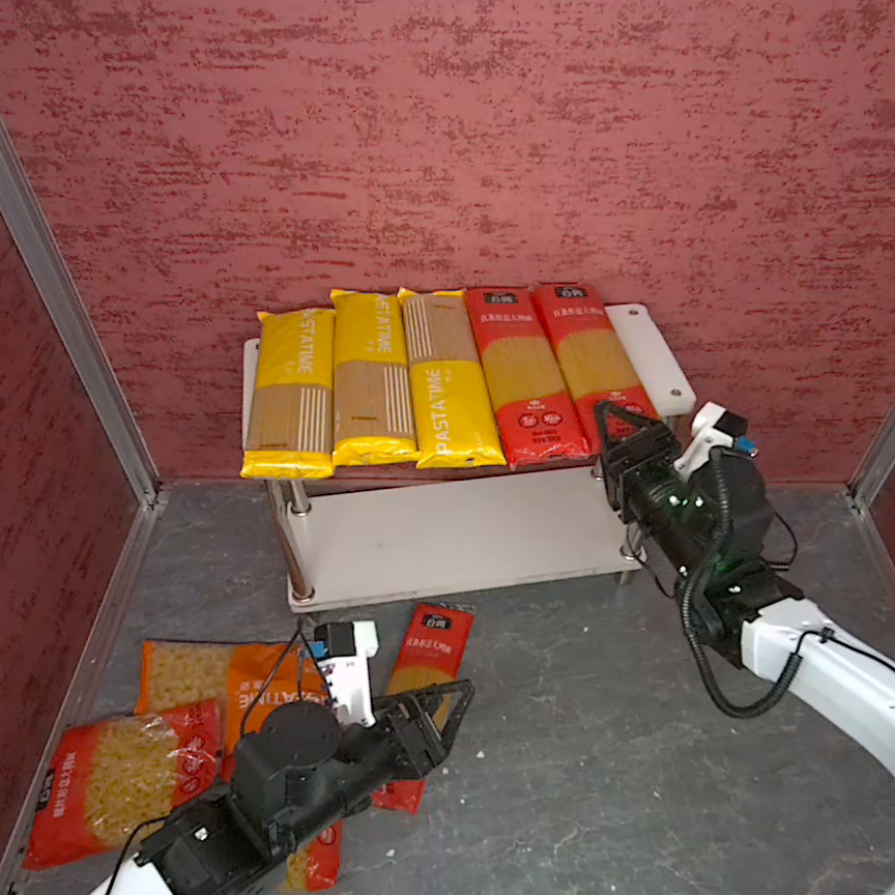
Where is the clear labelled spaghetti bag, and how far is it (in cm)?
(537, 413), 78.3 cm
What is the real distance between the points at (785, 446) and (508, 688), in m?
0.61
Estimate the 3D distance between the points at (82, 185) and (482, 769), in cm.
85.4
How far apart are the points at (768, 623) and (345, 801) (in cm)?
37.1
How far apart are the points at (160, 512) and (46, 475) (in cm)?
24.2
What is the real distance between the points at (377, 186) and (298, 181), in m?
0.09
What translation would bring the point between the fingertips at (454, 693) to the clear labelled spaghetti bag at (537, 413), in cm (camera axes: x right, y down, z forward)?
8.5, -27.9, 7.2
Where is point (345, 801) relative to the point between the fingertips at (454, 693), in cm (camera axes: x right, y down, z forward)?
-8.4, 6.6, -11.0
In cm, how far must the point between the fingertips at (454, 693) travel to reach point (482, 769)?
25.7
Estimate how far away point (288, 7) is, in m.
0.75
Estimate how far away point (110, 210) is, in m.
0.91
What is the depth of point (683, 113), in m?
0.82
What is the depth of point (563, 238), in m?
0.93
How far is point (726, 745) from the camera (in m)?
0.95
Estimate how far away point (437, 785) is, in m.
0.91
